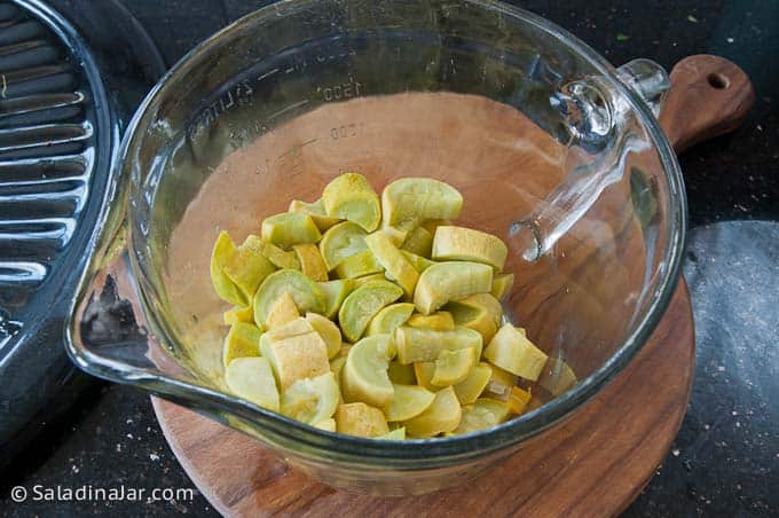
Between the chopped squash piece at (x=516, y=353) and the wooden board handle at (x=705, y=100), what's the distance? (in centimeters) -> 19 cm
Between the clear glass bowl handle at (x=597, y=139) and the sliced yellow squash at (x=433, y=343), what's the distance? (in centimeters) -> 11 cm
Between pixel (x=701, y=201) and pixel (x=534, y=204), what's the distance? (in centimeters) -> 11 cm
Between pixel (x=603, y=222) and pixel (x=627, y=395), what's the distance? (in centimeters) -> 7 cm
how far away is pixel (x=603, y=222) from the camera in this shot
(in centimeters) -> 49 cm
How far into the scene is the chopped squash piece at (x=516, y=353), counting from the camera? (in centimeters) -> 46 cm
